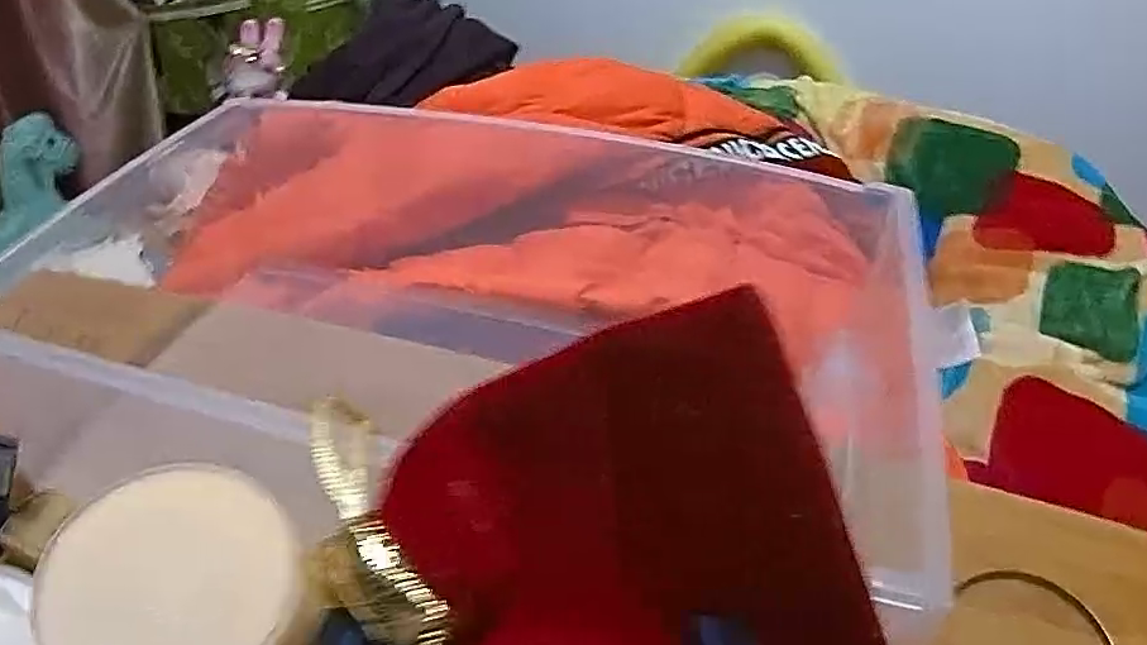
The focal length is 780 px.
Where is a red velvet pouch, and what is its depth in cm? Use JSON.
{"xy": [640, 479], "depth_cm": 10.6}
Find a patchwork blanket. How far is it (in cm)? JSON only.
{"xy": [1083, 411], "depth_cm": 48.3}
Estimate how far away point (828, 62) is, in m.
1.46
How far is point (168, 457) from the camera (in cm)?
16.7
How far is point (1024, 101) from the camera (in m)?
1.30
